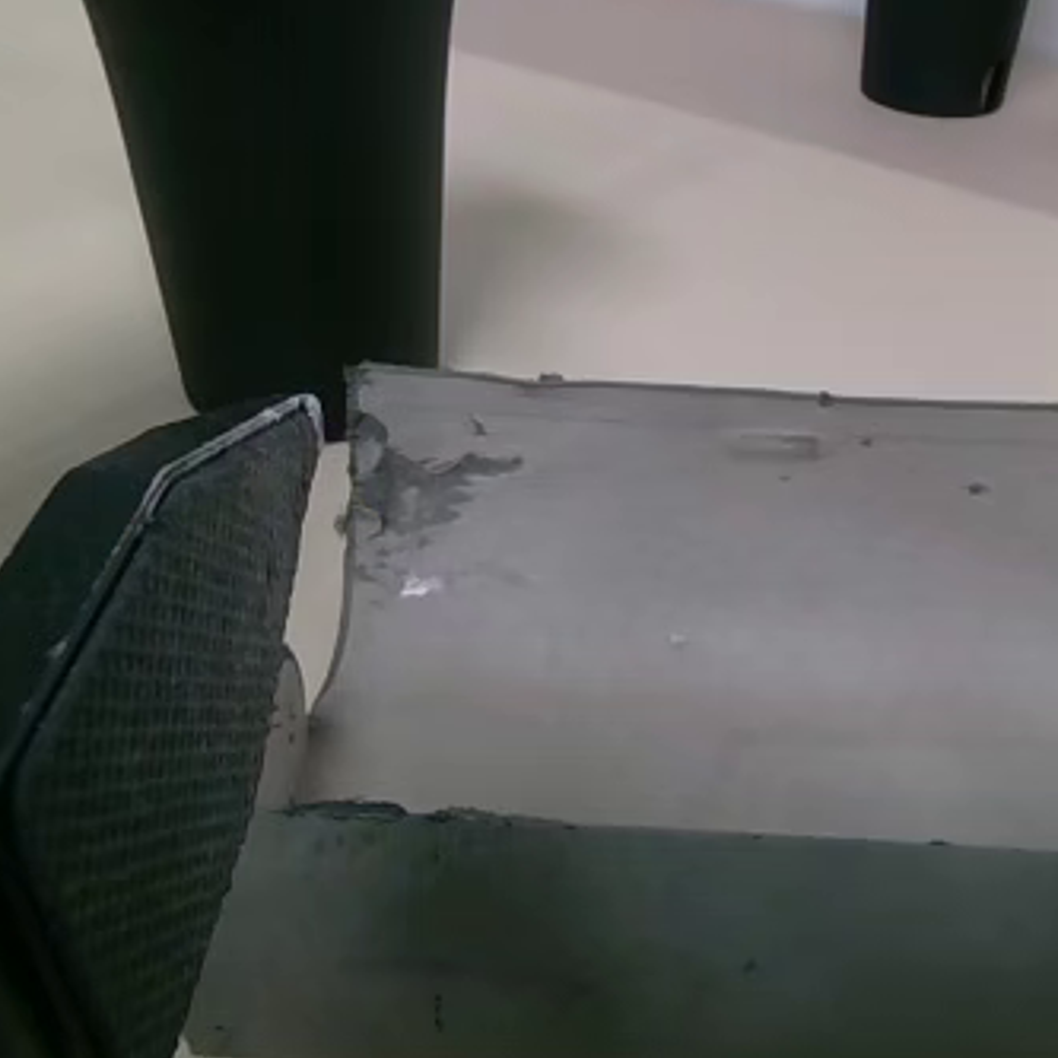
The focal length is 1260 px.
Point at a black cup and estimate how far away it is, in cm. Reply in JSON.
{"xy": [274, 55], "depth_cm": 21.5}
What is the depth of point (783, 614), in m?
0.216
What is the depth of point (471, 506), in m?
0.207
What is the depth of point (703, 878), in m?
0.137
